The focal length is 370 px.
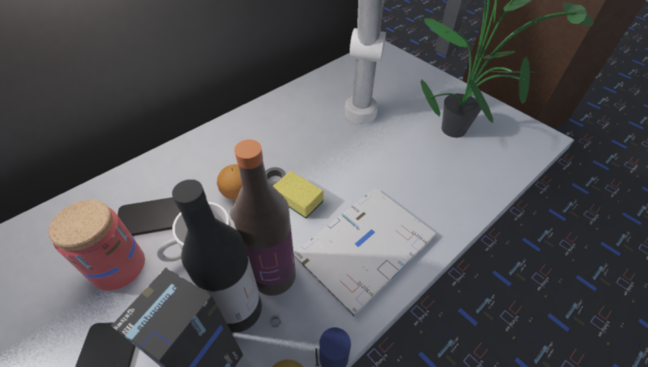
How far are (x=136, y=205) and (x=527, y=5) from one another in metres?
1.268

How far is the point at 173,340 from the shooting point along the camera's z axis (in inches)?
14.26

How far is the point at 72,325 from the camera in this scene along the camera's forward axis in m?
0.580

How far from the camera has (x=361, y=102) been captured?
86.3 cm

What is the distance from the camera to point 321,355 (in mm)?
504

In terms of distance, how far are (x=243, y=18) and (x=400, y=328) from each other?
3.302ft

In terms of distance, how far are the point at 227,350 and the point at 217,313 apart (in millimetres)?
102

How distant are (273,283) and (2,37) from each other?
0.609 meters

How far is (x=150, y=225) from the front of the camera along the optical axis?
691 millimetres

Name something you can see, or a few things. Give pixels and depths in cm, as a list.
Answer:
- bottle (264, 222): 46.5 cm
- sponge (299, 194): 70.7 cm
- box (179, 326): 37.1 cm
- jar (97, 244): 53.1 cm

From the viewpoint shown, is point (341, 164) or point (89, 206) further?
point (341, 164)

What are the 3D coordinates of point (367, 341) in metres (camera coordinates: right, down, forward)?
(0.066, 0.241, 0.568)

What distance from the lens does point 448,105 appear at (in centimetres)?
82.3

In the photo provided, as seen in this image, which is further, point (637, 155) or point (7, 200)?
point (637, 155)

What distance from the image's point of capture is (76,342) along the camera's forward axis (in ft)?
1.849

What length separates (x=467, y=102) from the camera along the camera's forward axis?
0.831 meters

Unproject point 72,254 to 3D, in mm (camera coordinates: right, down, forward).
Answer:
(-353, 101, 523)

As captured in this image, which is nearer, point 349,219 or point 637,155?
point 349,219
